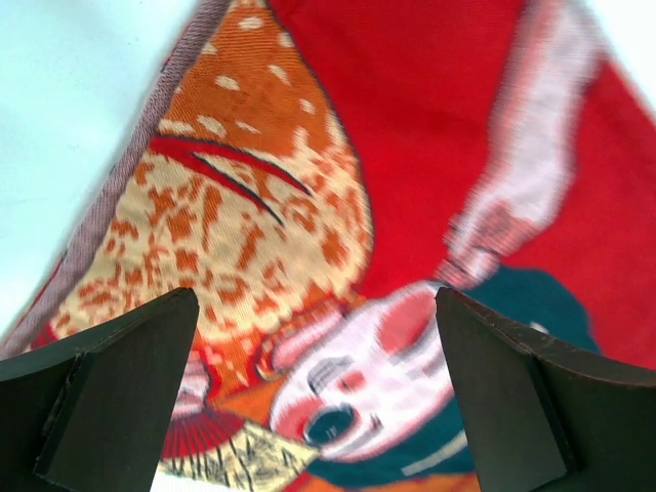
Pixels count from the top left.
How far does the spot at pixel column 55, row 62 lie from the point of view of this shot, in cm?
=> Approx. 15.2 centimeters.
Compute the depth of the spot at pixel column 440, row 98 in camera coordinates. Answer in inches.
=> Approx. 7.6 inches.
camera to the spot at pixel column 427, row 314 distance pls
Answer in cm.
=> Approx. 26.5 centimeters.
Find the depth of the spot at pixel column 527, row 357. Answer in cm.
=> Approx. 8.3 centimeters.
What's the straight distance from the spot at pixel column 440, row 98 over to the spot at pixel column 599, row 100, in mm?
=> Approx. 99 millimeters.
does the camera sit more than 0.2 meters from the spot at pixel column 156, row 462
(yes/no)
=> No.
